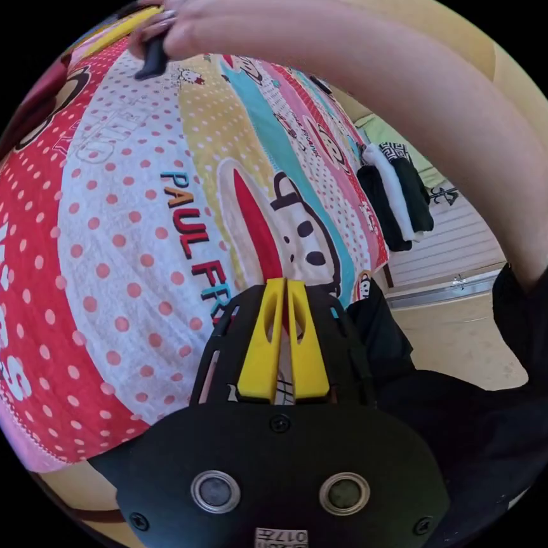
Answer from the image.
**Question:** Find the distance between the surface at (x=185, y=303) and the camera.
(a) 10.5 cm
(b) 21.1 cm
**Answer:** a

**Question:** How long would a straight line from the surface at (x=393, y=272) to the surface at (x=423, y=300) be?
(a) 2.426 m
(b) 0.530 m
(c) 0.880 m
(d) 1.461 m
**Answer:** c

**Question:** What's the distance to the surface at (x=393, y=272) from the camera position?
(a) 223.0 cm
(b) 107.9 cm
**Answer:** a

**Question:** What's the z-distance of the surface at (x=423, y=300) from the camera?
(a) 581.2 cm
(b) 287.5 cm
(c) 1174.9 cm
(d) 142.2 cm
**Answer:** d

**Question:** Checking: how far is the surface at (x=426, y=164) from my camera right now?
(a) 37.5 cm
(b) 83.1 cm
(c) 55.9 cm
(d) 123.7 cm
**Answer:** d

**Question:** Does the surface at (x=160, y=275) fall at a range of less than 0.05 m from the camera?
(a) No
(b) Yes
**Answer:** a

